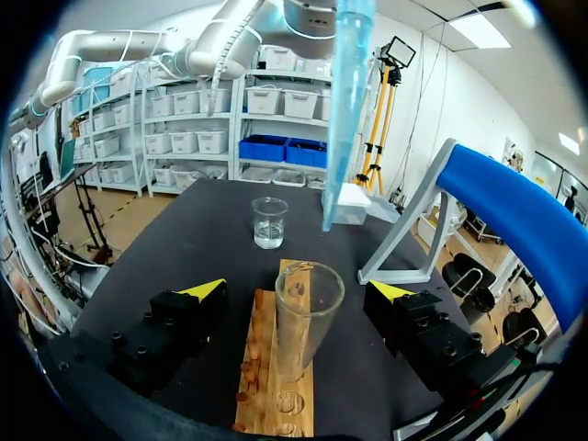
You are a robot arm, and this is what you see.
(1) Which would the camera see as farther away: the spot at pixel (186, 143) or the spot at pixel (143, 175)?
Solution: the spot at pixel (143, 175)
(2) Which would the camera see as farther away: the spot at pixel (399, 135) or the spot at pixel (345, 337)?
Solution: the spot at pixel (399, 135)
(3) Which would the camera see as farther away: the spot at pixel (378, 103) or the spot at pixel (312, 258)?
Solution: the spot at pixel (378, 103)
